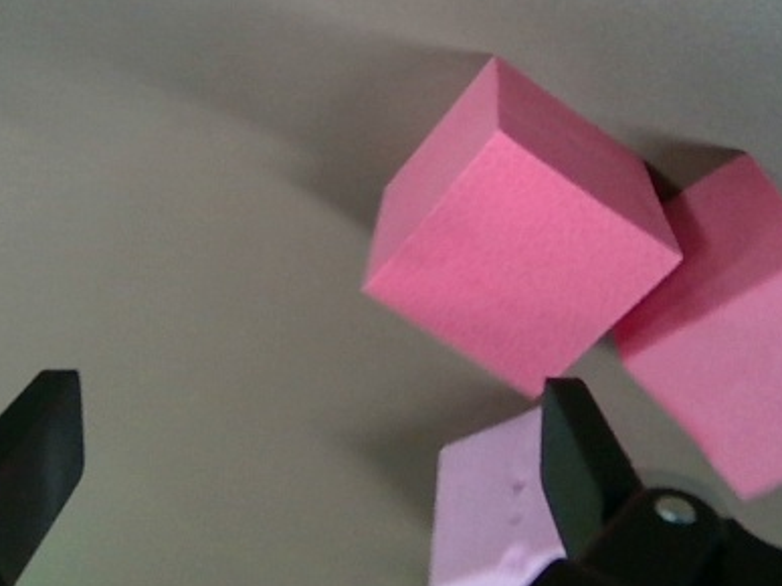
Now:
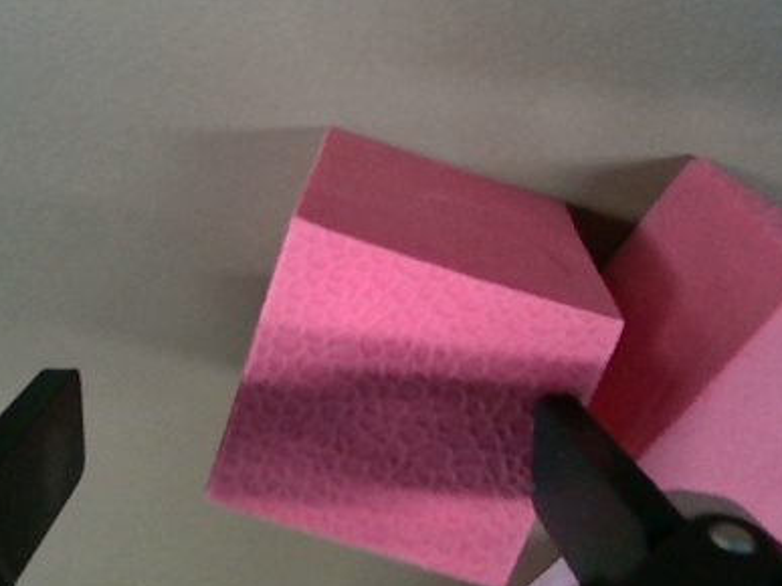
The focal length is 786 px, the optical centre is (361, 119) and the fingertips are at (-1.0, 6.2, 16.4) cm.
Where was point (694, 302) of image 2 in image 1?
[718, 254]
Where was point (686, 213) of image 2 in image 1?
[727, 191]
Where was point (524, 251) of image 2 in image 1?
[625, 191]
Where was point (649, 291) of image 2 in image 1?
[688, 237]
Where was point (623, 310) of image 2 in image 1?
[682, 249]
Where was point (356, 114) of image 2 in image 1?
[519, 53]
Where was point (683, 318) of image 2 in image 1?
[708, 264]
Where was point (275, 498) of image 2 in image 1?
[413, 303]
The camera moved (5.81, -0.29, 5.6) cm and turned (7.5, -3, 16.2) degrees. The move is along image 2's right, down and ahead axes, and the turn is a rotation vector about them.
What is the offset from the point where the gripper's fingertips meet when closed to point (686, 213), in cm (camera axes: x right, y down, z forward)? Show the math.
Match in image 1: (727, 191)
Lens distortion: small
With the camera's turn undone = (727, 191) rotated by (-7.5, 3, -16.2) degrees = (803, 182)
Disparity in x = 803 - 686 = 117 px
Pixels from centre = 803 - 361 = 442 px
Depth = (focal length × move right - pixels from centre × move ahead) / disparity = (786 × 5.81 - 442 × 5.6) / 117 = (4566.66 - 2475.2) / 117 = 2091.46 / 117 = 17.9 cm
Right of the camera = (x - centre x) × depth / focal length = (686 - 361) × 17.9 / 786 = 7.4 cm
Down from the camera = (y - centre y) × depth / focal length = (213 - 119) × 17.9 / 786 = 2.1 cm
Offset = (right, down, depth) - fingertips = (7.4, 2.1, 17.9) - (-1.0, 6.2, 16.4) = (8.4, -4.1, 1.5) cm
If I closed now, would that point be between the fingertips? no
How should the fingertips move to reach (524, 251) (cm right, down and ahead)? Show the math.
Match in image 1: (625, 191)
Lens distortion: small
With the camera's turn undone = (625, 191) rotated by (-7.5, 3, -16.2) degrees = (700, 212)
Disparity in x = 700 - 524 = 176 px
Pixels from centre = 700 - 361 = 339 px
Depth = (focal length × move right - pixels from centre × move ahead) / disparity = (786 × 5.81 - 339 × 5.6) / 176 = (4566.66 - 1898.4) / 176 = 2668.26 / 176 = 15.2 cm
Right of the camera = (x - centre x) × depth / focal length = (524 - 361) × 15.2 / 786 = 3.2 cm
Down from the camera = (y - centre y) × depth / focal length = (251 - 119) × 15.2 / 786 = 2.6 cm
Offset = (right, down, depth) - fingertips = (3.2, 2.6, 15.2) - (-1.0, 6.2, 16.4) = (4.2, -3.6, -1.2) cm
If I closed now, would that point be between the fingertips? no
